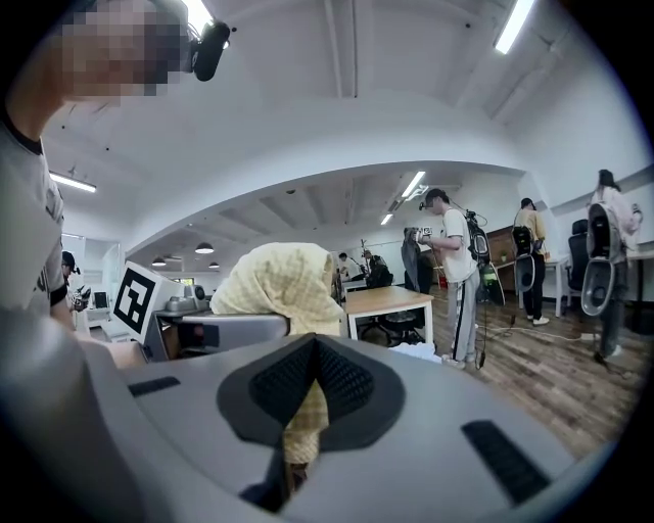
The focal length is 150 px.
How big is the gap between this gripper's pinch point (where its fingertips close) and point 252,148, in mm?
2173

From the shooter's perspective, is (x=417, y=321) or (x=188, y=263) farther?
(x=188, y=263)

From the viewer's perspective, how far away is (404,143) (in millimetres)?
1292

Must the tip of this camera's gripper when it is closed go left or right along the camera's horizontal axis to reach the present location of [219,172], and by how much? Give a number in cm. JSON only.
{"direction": "left", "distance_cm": 130.3}

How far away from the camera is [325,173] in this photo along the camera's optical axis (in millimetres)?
1393

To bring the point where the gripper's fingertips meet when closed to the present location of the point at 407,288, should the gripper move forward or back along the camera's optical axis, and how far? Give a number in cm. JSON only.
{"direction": "forward", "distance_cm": 167.3}

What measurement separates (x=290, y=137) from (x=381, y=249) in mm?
4810

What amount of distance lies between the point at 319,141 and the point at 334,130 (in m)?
0.232

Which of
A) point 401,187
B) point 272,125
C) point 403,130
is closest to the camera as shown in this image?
point 403,130

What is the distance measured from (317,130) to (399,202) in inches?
119.38

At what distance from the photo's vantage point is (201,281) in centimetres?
544.7

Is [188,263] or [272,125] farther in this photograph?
[188,263]

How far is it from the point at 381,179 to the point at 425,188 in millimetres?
1100

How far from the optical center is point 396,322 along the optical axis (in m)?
1.443

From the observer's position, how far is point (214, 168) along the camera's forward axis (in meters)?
1.602

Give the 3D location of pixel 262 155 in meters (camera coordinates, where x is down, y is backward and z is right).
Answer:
(-1.205, -1.505, -0.695)

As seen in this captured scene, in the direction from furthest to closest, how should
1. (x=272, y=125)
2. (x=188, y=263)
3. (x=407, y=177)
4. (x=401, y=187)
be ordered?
(x=188, y=263) > (x=401, y=187) > (x=407, y=177) > (x=272, y=125)

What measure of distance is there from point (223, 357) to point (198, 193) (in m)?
2.375

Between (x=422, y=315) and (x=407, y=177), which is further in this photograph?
(x=407, y=177)

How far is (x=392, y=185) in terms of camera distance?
3.801 metres

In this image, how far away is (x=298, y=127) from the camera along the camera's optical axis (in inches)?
57.68

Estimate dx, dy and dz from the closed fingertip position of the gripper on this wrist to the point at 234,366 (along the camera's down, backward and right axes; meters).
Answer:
(0.006, 0.037, -0.043)

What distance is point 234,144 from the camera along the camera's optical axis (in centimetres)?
157.5

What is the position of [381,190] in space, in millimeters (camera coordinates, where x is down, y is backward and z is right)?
(-2019, -4047, 1678)

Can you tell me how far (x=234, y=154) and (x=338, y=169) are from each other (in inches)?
53.46

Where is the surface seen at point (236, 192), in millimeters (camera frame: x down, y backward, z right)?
(-760, -1505, -956)

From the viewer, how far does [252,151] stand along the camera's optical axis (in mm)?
1529
